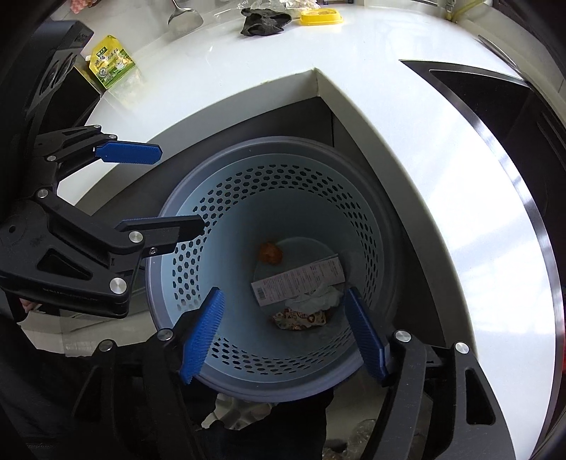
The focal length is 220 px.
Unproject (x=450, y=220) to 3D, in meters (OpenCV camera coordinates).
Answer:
(0.093, -0.012, 0.096)

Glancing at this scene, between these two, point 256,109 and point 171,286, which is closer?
point 256,109

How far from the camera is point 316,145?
20.7cm

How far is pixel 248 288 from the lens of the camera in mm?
412

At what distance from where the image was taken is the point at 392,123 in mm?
122

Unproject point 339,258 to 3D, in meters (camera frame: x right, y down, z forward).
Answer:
(0.101, 0.032, 0.391)

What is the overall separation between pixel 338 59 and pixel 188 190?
0.226 meters

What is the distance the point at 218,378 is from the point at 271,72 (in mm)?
301

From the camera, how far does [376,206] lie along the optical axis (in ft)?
0.593

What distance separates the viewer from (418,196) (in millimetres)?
108

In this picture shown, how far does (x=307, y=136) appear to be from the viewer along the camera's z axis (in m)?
0.248

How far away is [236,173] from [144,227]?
185 mm

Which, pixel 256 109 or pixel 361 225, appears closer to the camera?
pixel 256 109

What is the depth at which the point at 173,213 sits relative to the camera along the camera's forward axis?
9.24 inches

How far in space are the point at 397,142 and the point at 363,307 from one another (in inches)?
4.14

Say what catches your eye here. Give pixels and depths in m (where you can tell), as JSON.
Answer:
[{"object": "patterned wrapper", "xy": [301, 318], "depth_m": 0.386}, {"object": "green packet", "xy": [111, 61]}]

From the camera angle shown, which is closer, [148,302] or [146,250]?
[146,250]

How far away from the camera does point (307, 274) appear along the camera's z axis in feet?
1.337
